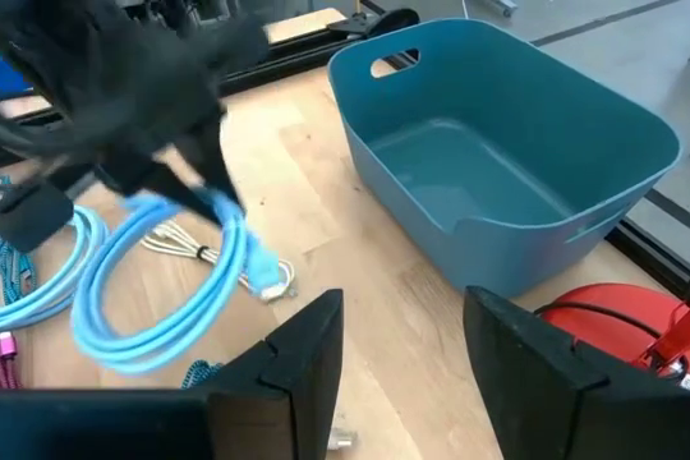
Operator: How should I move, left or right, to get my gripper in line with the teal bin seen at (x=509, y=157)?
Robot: right
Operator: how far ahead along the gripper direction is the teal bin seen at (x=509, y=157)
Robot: 358 mm
